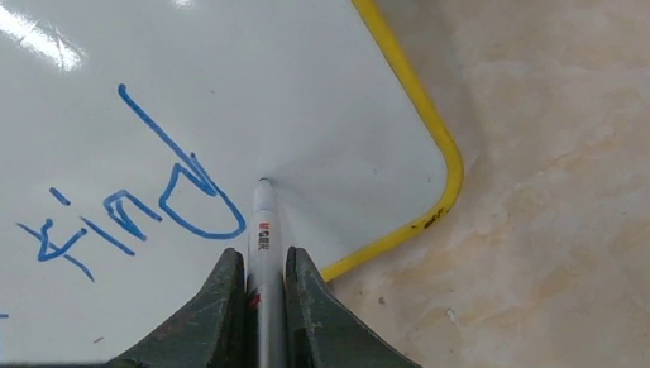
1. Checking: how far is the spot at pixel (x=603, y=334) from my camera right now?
roughly 21.4 cm
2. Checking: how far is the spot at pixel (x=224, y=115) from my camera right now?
roughly 19.1 cm
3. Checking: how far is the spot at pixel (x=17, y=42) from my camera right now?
roughly 17.4 cm
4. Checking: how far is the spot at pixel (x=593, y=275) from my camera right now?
roughly 22.2 cm
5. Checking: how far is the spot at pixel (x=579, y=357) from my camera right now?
roughly 21.4 cm
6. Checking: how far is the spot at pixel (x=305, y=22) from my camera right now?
roughly 17.7 cm
